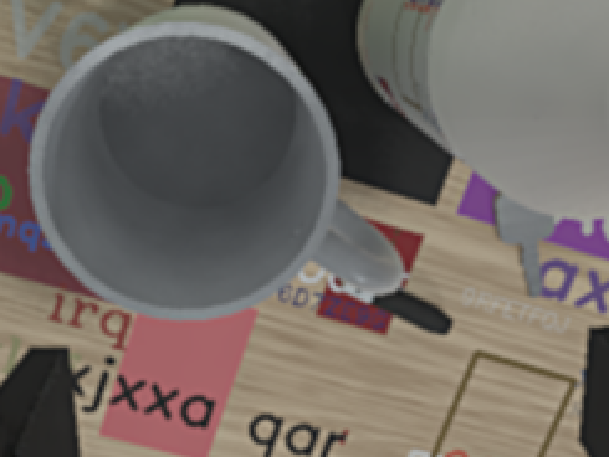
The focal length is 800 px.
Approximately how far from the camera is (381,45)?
0.231 metres

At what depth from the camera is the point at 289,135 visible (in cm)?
27.7

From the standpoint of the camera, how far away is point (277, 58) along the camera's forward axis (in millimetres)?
181

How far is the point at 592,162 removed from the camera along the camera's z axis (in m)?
0.147

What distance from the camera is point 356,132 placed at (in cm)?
28.3

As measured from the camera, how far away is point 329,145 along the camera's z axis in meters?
0.189

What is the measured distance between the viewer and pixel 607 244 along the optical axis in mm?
305

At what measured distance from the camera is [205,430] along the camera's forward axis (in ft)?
1.030

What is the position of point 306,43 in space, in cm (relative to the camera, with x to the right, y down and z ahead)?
(0.1, -6.4, 27.1)

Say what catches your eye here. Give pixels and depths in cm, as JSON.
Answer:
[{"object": "key", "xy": [523, 234], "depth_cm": 29.7}, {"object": "bottle", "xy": [580, 73], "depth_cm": 13.9}, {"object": "mug", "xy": [195, 172], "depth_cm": 27.8}, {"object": "plug", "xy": [406, 309], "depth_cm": 29.5}]
